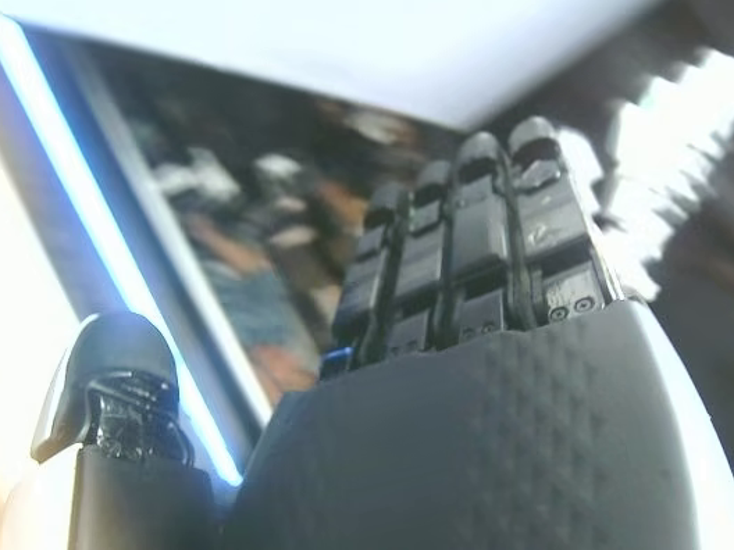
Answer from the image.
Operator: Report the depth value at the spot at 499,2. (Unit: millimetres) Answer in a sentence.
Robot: The camera is 540 mm from the spot at 499,2.
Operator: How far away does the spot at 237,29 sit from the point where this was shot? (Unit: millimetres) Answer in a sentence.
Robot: The camera is 366 mm from the spot at 237,29.
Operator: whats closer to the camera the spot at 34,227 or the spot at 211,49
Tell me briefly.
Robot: The spot at 211,49, I think.
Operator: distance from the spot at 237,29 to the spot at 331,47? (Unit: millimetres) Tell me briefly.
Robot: Close to 116 mm.
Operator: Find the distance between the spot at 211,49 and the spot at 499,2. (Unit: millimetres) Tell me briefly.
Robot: 359 mm
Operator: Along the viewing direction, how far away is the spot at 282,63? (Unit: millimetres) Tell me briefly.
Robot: Somewhere near 436 mm.
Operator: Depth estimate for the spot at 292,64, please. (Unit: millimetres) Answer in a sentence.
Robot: It's roughly 447 mm from the lens.
